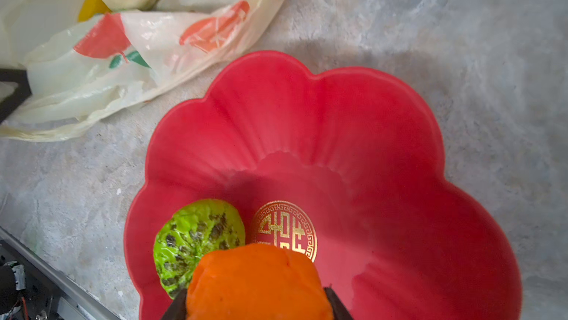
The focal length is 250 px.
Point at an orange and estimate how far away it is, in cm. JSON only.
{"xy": [256, 314], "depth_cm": 7.1}
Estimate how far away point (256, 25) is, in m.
0.19
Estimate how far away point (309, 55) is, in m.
0.22
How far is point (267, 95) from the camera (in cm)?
19.3
